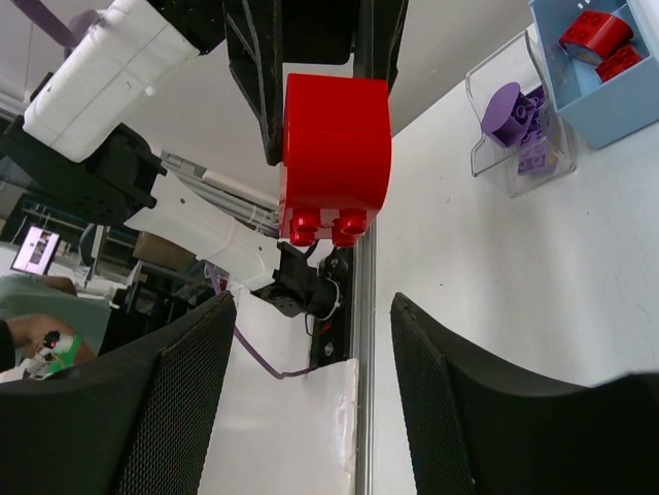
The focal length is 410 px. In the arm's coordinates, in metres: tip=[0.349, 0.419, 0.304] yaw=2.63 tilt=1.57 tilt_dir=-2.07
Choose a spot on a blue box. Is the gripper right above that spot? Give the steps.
Blue box: at (592, 108)
Going straight down, the gripper lands at: (635, 432)
Offset right in the image ≈ 0.092 m (measured parallel to the ground, though from here the point appears left of the landing spot)
Offset up in the image ≈ 0.231 m
Image right, in the arm's axes = (cos(yaw), sin(yaw)) = (cos(2.63), sin(2.63)) = (-0.872, 0.490)
Image up, in the arm's axes = (-sin(yaw), cos(yaw)) = (-0.490, -0.872)
Move = offset right × image right + offset up × image up = 0.092 × (-0.872, 0.490) + 0.231 × (-0.490, -0.872) = (-0.193, -0.156) m
New position = tip + move = (0.349, 0.419) + (-0.193, -0.156) = (0.156, 0.263) m
Distance to move = √((-0.193)² + (-0.156)²) = 0.248 m
Lined up (within 0.02 m)? 0.248 ≥ 0.02, so no
